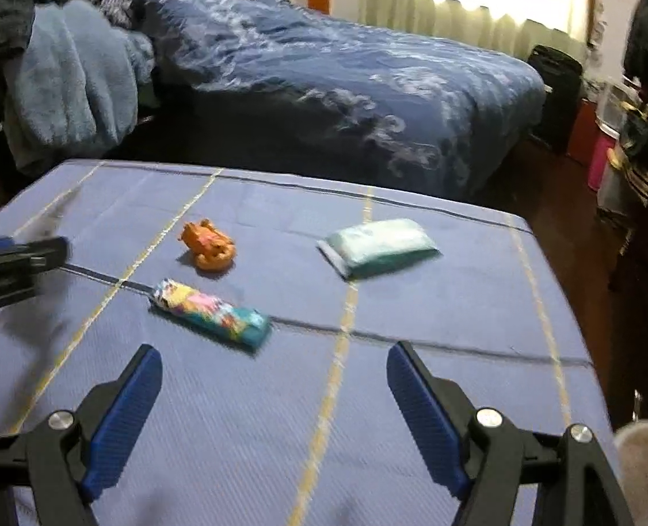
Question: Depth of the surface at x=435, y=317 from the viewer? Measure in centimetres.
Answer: About 23.2 centimetres from the camera.

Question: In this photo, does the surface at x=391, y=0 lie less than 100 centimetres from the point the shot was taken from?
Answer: no

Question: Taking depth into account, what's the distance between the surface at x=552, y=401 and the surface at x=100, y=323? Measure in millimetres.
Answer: Approximately 299 millimetres.

